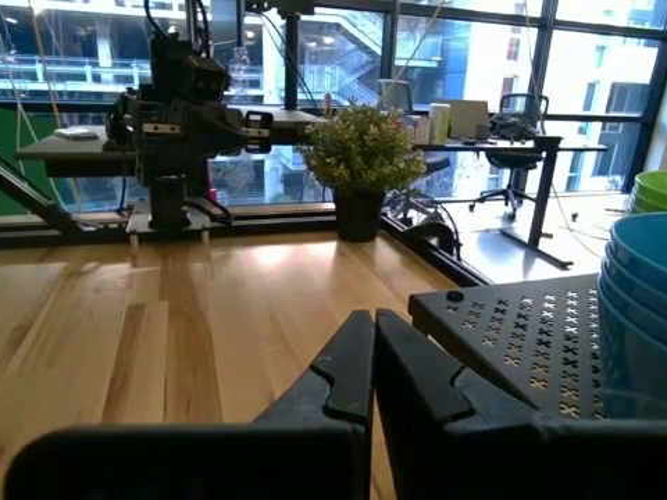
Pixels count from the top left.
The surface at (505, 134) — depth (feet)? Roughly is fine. Around 10 ft
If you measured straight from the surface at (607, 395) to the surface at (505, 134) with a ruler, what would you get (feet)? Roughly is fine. Around 10 ft
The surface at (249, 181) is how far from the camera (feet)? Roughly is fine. Around 11 ft
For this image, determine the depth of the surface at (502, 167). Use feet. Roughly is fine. Around 12 ft
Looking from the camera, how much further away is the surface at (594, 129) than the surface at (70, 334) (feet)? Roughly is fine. Around 13 ft
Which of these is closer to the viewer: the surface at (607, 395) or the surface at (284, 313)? The surface at (607, 395)
